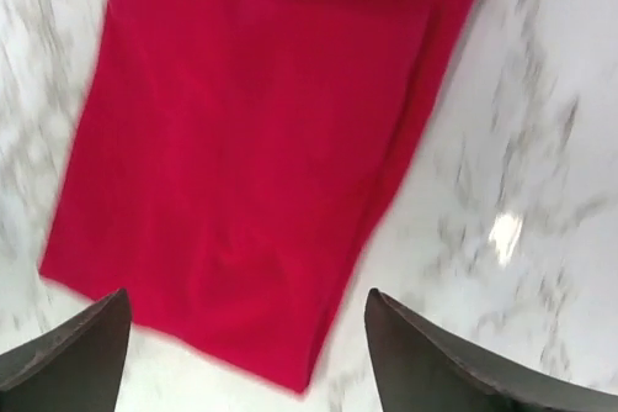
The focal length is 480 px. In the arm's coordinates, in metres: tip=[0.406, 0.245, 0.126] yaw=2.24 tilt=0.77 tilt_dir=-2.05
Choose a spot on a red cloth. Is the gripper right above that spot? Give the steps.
Red cloth: at (270, 73)
Spot straight below the gripper: (318, 248)
Offset right in the image ≈ -0.022 m
Offset up in the image ≈ 0.081 m
Image right, in the arm's axes = (cos(yaw), sin(yaw)) = (cos(2.24), sin(2.24)) = (-0.620, 0.784)
Image up, in the arm's axes = (-sin(yaw), cos(yaw)) = (-0.784, -0.620)
Move = offset right · image right + offset up · image up = -0.022 · (-0.620, 0.784) + 0.081 · (-0.784, -0.620) = (-0.050, -0.067) m
New position = tip + move = (0.406, 0.245) + (-0.050, -0.067) = (0.356, 0.178) m
Distance to move = √((-0.050)² + (-0.067)²) = 0.084 m
Lined up (within 0.02 m)? 0.084 ≥ 0.02, so no
